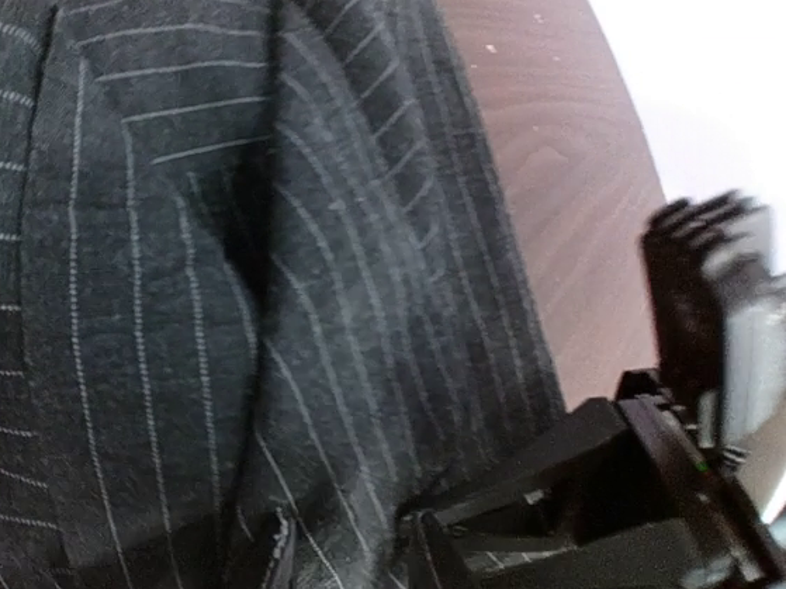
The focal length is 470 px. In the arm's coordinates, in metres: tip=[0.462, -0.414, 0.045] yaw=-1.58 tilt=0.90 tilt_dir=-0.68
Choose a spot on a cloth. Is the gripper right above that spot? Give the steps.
Cloth: pixel (205, 281)
Spot straight below the gripper: (319, 523)
Error right in the picture ≈ -0.029 m
Error up in the picture ≈ 0.056 m
Picture right, in the arm's axes = (cos(yaw), sin(yaw)) = (cos(-1.58), sin(-1.58)) = (-0.009, -1.000)
Picture up, in the arm's axes = (-sin(yaw), cos(yaw)) = (1.000, -0.009)
Move = error right × picture right + error up × picture up = -0.029 × (-0.009, -1.000) + 0.056 × (1.000, -0.009) = (0.056, 0.028) m
New position = tip + move = (0.462, -0.414) + (0.056, 0.028) = (0.518, -0.386) m
Length of the move = √(0.056² + 0.028²) = 0.063 m
Lined up (within 0.02 m)? 0.063 ≥ 0.02, so no
